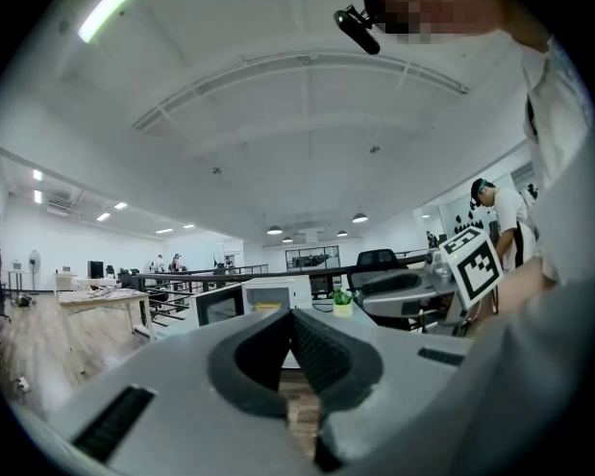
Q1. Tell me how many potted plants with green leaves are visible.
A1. One potted plant

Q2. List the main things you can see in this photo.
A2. There are dark gripper jaws, a small plant in a pot, a cube with a printed marker, a black chair, tables, railings, ceiling lights, a standing fan and people in a large white room.

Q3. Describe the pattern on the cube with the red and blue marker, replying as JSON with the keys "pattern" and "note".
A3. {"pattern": "black and white square marker", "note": "The marker on the cube is black and white, not red and blue."}

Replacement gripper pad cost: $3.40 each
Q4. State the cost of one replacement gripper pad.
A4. $3.40 each

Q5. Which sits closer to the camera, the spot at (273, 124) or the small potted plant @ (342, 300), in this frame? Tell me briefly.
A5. the small potted plant @ (342, 300)

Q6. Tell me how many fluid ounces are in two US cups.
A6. Two US cups contain 16 US fluid ounces.

